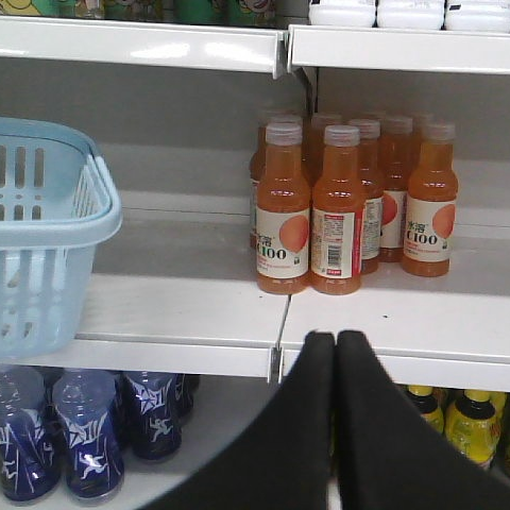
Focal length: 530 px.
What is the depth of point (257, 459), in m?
0.07
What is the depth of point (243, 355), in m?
0.53
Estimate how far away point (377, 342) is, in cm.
54.2
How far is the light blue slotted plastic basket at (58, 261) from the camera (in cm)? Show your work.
True span ≈ 23.9 cm
Edge pixels: (58, 125), (58, 349)
Span in the image = 349 - 125 = 224 px
Depth = focal length · true span / span in the image = 530 · 23.9 / 224 = 56.5 cm
